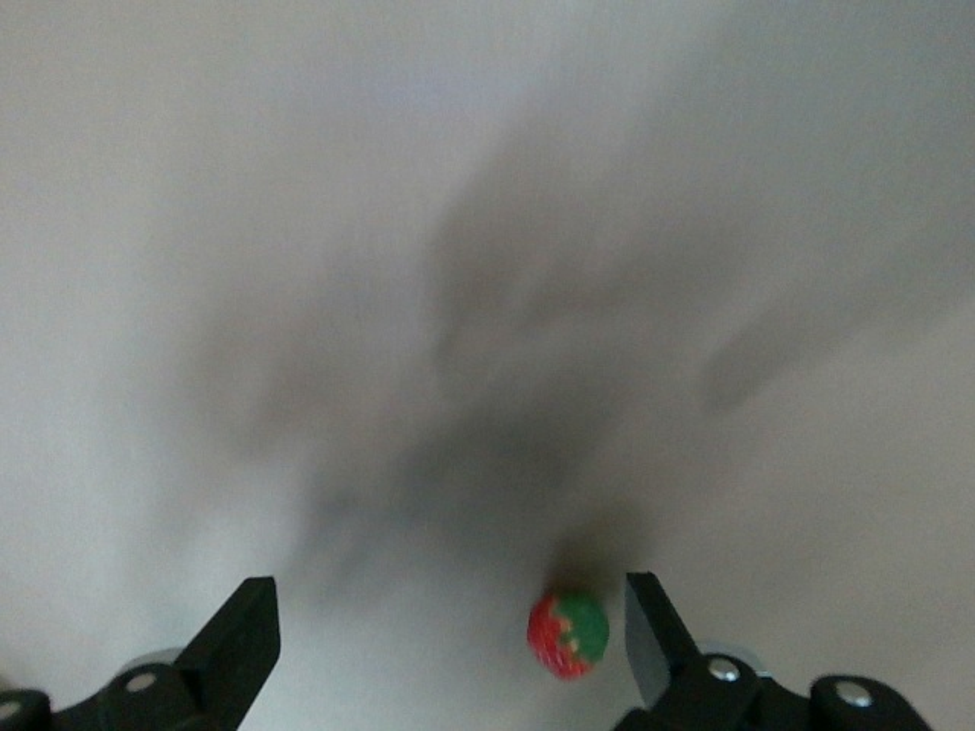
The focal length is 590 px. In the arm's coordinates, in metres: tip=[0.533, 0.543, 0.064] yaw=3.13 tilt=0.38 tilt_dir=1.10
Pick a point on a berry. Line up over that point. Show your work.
Berry: at (567, 634)
Spot straight below the gripper: (487, 463)
Error right in the image: about 0.034 m
Error up in the image: about -0.055 m
Image right, in the arm's axes = (cos(yaw), sin(yaw)) = (cos(3.13), sin(3.13)) = (-1.000, 0.012)
Image up, in the arm's axes = (-sin(yaw), cos(yaw)) = (-0.012, -1.000)
Move = error right * image right + error up * image up = 0.034 * (-1.000, 0.012) + (-0.055) * (-0.012, -1.000) = (-0.033, 0.055) m
Goal = tip + move = (0.533, 0.543) + (-0.033, 0.055) = (0.500, 0.598) m
Distance to move = sqrt((-0.033)^2 + 0.055^2) = 0.064 m
Lined up already (within 0.02 m)? 0.064 >= 0.02, so no
